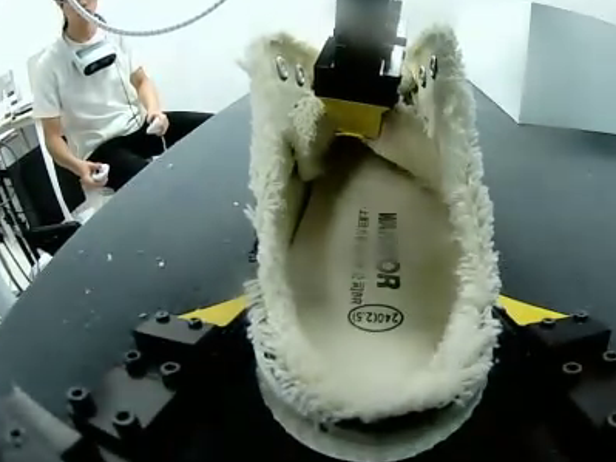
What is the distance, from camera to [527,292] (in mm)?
120

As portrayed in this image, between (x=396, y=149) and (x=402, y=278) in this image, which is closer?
(x=402, y=278)

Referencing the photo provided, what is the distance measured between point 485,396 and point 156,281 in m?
0.153

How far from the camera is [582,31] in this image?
0.199 metres

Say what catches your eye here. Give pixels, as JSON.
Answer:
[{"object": "insole", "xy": [371, 257]}]

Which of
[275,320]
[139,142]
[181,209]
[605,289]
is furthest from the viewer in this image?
[139,142]

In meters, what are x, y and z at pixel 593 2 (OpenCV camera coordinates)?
(1.308, -1.064, 0.784)

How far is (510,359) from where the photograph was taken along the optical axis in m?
0.080

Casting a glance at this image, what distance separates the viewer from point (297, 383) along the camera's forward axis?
0.072m

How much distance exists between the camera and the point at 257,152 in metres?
0.106

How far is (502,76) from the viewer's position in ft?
1.042

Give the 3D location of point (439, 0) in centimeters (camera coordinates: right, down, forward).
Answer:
(52.1, -97.8, 104.6)

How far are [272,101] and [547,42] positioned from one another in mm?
313

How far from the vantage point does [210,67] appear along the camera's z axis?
145.8cm

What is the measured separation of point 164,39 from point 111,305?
1.728 m

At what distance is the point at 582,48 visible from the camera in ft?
0.691

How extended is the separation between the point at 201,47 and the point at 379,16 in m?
1.636

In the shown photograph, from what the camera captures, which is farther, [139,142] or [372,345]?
[139,142]
